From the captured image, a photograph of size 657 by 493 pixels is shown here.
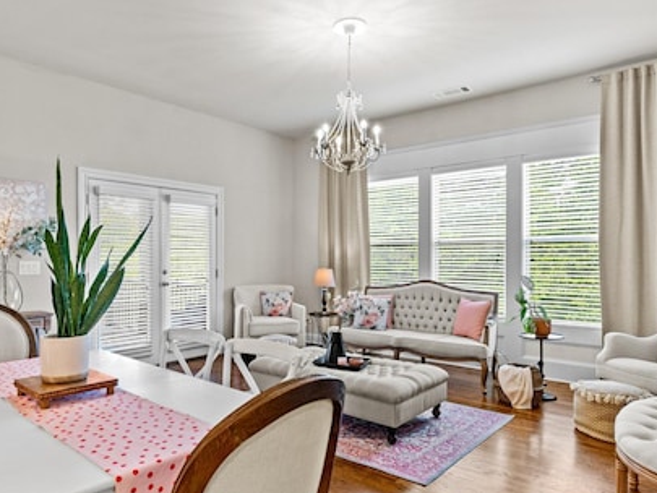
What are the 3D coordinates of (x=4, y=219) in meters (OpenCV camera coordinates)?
(-2.75, -0.22, 3.90)

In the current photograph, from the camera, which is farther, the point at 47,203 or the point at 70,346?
the point at 47,203

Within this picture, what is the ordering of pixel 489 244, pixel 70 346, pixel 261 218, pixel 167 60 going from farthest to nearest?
pixel 261 218 → pixel 489 244 → pixel 167 60 → pixel 70 346

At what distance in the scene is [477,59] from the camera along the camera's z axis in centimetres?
427

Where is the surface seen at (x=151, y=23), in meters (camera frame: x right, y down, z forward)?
(-1.30, -1.62, 3.48)

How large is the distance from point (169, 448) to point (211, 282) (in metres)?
4.74

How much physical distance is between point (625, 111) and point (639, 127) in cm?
19

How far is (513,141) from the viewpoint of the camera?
5123mm

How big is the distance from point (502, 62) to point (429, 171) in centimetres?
158

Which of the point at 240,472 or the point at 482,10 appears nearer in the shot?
the point at 240,472

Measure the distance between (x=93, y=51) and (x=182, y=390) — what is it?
134 inches

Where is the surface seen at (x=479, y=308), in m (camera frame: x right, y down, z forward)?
(1.46, 0.62, 4.73)

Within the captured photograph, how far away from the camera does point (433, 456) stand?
2.89 meters

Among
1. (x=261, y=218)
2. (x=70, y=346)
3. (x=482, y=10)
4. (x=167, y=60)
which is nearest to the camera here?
(x=70, y=346)

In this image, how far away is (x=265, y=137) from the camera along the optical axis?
6.55 meters

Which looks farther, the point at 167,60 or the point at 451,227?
the point at 451,227

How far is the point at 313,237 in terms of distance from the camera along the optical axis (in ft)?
21.8

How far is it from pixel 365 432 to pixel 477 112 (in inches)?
147

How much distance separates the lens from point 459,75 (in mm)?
4653

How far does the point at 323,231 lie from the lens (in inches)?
253

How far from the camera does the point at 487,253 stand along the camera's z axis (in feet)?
17.4

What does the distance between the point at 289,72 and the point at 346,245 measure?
248cm

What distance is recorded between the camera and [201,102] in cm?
534
